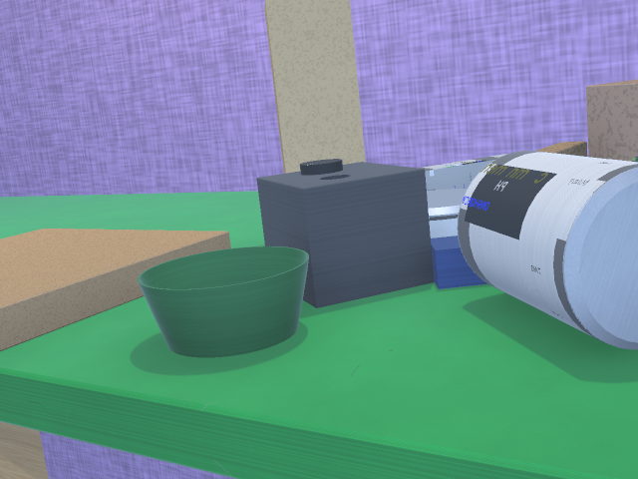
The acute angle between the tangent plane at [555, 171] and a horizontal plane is 24°.
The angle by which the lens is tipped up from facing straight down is 79°.
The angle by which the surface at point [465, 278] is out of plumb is 0°.
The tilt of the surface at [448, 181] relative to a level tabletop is 90°.
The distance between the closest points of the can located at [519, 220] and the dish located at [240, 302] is 7.7 cm.
